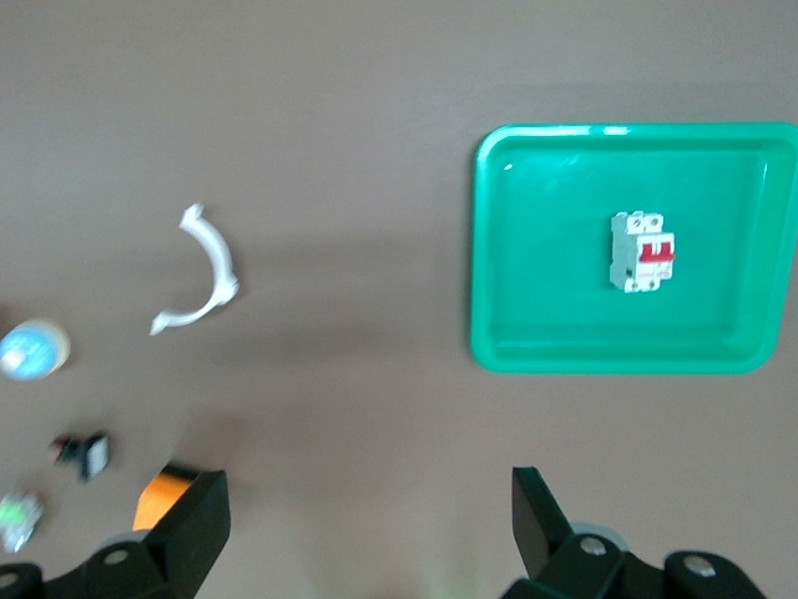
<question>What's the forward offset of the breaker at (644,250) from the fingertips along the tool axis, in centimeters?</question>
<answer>30.8 cm</answer>
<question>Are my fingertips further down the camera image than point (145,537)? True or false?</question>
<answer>false</answer>
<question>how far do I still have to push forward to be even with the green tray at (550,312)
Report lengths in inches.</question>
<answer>15.3 in</answer>
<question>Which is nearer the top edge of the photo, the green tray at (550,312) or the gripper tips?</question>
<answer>the green tray at (550,312)</answer>
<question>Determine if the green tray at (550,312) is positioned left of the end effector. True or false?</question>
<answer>false</answer>
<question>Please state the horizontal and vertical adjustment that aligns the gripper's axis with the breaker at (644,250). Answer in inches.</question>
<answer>right: 9.7 in, up: 2.9 in</answer>
